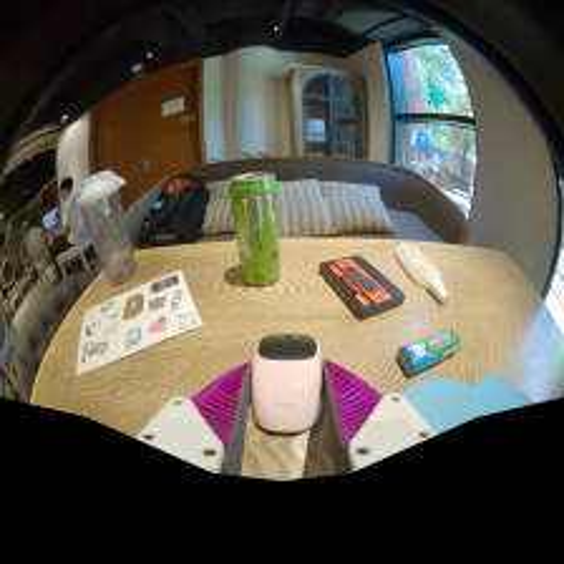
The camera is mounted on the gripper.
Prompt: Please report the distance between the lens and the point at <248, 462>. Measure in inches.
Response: 5.0 inches

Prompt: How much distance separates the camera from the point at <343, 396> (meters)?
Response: 0.104 meters

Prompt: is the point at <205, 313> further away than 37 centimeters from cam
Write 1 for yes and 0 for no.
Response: 0

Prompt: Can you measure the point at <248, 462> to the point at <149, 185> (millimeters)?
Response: 3135 millimeters

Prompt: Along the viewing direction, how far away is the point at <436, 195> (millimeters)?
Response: 937 millimeters

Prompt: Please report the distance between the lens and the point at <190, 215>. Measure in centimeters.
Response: 102.0 centimeters

